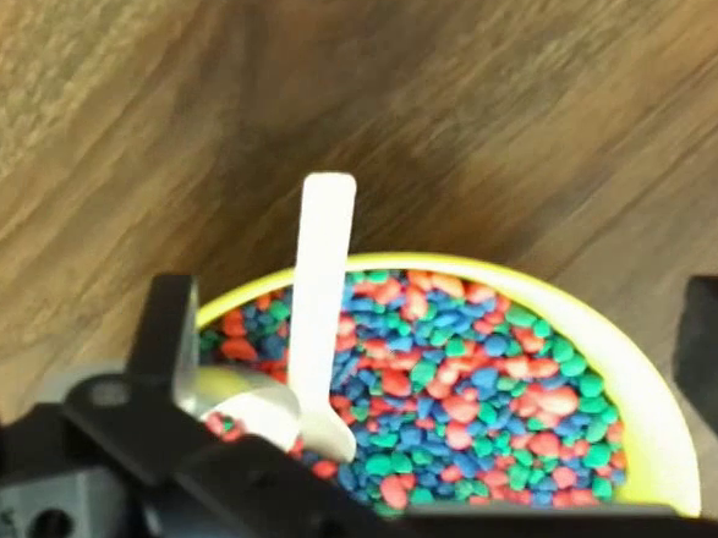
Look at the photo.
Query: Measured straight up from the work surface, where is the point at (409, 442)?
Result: Around 31 millimetres
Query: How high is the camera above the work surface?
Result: Around 270 millimetres
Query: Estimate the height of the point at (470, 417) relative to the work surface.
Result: Around 38 millimetres
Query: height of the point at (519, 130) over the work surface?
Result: Around 0 millimetres
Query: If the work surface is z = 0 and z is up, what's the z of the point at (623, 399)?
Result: Around 49 millimetres
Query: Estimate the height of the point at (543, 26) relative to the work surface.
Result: Around 0 millimetres
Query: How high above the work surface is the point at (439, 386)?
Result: Around 37 millimetres
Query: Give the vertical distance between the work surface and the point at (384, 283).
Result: Around 43 millimetres
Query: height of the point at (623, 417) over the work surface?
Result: Around 46 millimetres
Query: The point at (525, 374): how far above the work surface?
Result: Around 43 millimetres
